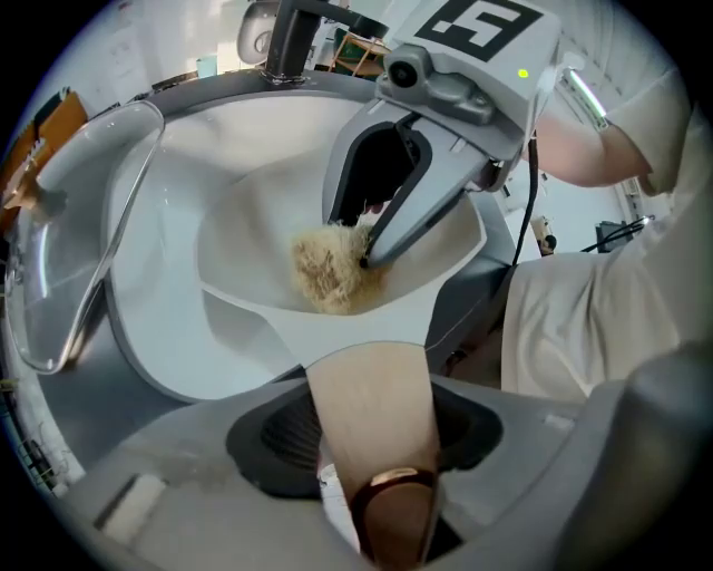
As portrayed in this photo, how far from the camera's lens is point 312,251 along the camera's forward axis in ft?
0.355

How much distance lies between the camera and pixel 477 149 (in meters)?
0.083

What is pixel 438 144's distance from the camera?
92mm

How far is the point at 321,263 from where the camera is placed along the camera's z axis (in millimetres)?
108

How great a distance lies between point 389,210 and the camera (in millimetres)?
109

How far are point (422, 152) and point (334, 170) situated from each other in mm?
71

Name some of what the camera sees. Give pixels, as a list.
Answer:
- scrubber (329,269)

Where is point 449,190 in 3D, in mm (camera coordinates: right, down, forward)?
(61, -67, 97)

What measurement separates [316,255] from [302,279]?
19 millimetres

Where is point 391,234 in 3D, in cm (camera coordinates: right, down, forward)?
(2.2, -3.8, 11.2)

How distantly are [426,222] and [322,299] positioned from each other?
90 millimetres

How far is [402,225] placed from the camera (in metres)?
0.109

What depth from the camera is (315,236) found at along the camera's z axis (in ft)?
0.359

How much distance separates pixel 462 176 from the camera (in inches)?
3.65
